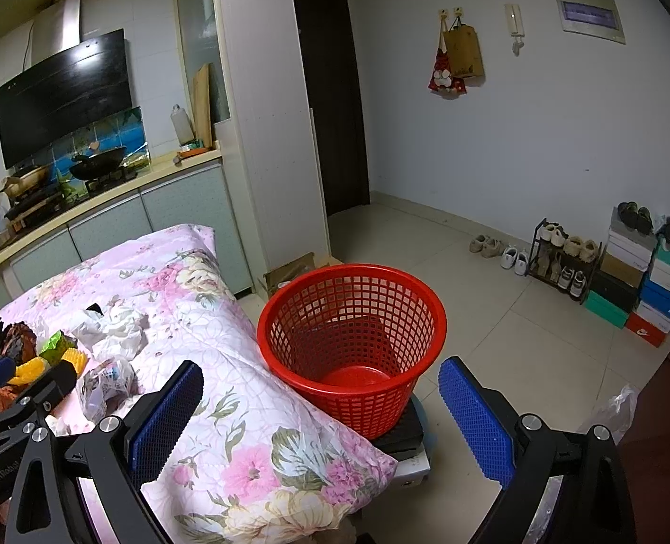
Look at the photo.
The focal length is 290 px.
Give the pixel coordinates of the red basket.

353,331

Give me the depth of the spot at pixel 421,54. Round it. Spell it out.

one hundred fifty-one centimetres

